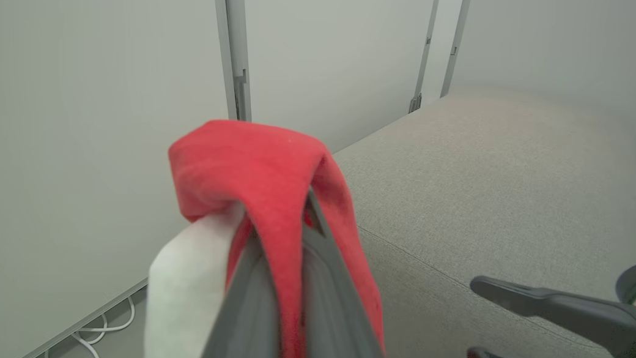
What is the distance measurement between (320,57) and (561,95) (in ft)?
3.060

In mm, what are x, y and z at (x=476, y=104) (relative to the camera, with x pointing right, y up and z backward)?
(490, 232, -943)

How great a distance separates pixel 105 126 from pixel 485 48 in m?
1.362

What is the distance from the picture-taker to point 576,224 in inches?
18.17

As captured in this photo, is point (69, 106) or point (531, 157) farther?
point (531, 157)

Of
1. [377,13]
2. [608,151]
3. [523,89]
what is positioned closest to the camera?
[608,151]

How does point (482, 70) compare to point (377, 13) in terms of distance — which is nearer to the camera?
point (377, 13)

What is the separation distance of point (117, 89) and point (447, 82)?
1.319 metres

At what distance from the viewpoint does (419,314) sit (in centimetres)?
42.9

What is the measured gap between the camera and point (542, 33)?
42.94 inches

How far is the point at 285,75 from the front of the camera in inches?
32.09

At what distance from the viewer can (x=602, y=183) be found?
0.567 m

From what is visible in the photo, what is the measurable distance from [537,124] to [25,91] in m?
1.087

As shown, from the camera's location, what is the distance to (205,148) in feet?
0.302

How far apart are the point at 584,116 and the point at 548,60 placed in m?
0.338

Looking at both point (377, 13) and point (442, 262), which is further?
point (377, 13)

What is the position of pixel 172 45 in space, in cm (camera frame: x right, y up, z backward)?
(-28.3, 26.1, -55.4)

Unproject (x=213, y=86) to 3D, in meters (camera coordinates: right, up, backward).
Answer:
(-0.238, 0.211, -0.658)

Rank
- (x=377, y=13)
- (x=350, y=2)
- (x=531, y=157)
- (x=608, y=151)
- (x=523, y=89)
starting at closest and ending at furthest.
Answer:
(x=531, y=157)
(x=608, y=151)
(x=350, y=2)
(x=377, y=13)
(x=523, y=89)

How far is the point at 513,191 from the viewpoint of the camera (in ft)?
1.714

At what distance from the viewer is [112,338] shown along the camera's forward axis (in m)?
0.640

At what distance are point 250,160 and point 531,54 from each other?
141.7cm

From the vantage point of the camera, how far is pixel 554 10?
1.041 meters
